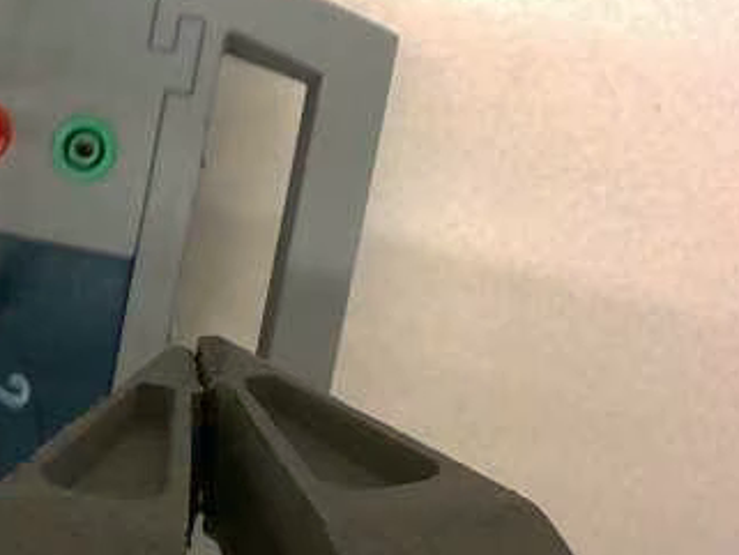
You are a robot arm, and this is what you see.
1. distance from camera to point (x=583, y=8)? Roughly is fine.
approx. 31 cm
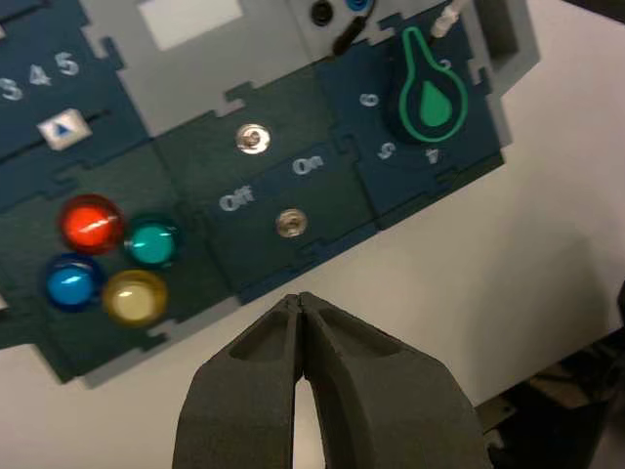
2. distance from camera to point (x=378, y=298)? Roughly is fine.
approx. 38 cm
